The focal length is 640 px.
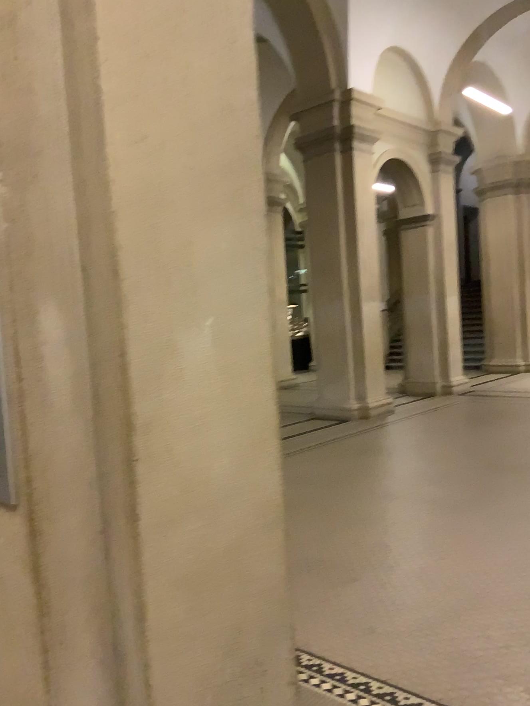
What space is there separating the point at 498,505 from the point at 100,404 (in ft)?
12.9

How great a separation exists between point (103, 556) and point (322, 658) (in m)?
1.67

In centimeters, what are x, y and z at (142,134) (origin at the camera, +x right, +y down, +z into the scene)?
(-29, -52, 152)

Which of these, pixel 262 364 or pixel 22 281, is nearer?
pixel 22 281

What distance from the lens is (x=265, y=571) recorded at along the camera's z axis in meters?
1.83

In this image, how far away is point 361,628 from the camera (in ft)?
10.2

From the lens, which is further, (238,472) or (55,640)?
(238,472)

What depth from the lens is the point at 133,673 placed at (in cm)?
155

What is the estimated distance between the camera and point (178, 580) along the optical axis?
1.59m

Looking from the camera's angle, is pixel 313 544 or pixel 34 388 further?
pixel 313 544

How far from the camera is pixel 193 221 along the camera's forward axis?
5.36 feet

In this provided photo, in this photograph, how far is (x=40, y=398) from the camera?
4.85 ft

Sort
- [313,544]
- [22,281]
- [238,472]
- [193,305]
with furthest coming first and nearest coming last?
[313,544]
[238,472]
[193,305]
[22,281]

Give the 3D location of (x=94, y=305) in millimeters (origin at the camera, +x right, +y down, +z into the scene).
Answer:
(-414, -116, 1539)

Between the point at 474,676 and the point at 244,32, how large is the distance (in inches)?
102

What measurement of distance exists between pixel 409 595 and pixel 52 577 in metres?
2.45

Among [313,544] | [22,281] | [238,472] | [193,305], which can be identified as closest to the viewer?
[22,281]

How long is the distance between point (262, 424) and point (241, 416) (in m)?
0.09

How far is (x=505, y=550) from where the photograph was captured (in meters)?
3.94

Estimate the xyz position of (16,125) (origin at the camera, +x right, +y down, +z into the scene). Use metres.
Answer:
(-0.57, -0.52, 1.44)

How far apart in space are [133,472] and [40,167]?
29.5 inches

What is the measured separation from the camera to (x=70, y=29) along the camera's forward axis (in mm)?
1505

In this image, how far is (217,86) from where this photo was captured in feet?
5.59
